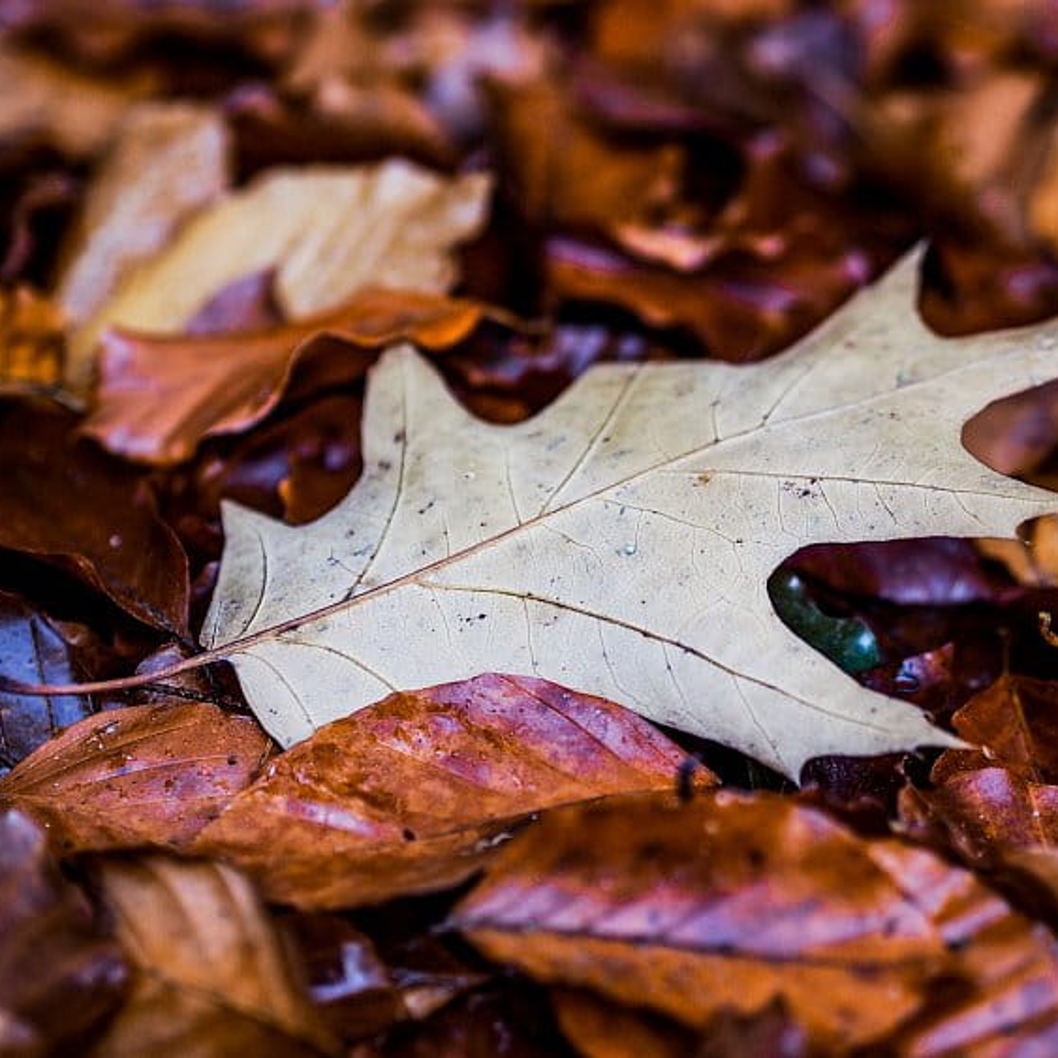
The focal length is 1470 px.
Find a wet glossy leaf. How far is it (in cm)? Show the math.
Position in the image: (431, 786)
Endpoints: (198, 850), (649, 726)
Span in pixels = sqrt((649 - 198)**2 + (850 - 726)**2) = 468 px
True span ~ 5.8 cm
Depth = focal length * true span / span in pixels = 1470 * 5.8 / 468 = 18.2 cm
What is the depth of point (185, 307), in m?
0.266
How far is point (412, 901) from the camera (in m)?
0.175
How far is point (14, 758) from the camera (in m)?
0.196
